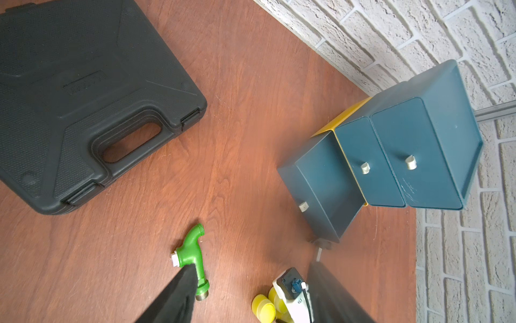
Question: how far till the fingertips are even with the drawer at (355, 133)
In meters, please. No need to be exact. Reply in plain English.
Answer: Ignoring sideways offset, the drawer at (355, 133) is ahead of the fingertips along the tool axis by 0.27 meters.

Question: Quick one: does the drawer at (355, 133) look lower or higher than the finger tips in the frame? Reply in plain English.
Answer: The drawer at (355, 133) is higher in the frame.

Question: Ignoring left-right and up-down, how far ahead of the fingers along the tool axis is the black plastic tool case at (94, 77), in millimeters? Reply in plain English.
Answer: Projected onto the approach axis, the distance from the fingertips to the black plastic tool case at (94, 77) comes to 180 millimeters.

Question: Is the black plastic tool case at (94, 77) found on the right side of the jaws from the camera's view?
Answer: nope

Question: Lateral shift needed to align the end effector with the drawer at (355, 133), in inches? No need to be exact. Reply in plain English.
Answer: The side-to-side move that centers the gripper on the drawer at (355, 133) is 8 inches right.

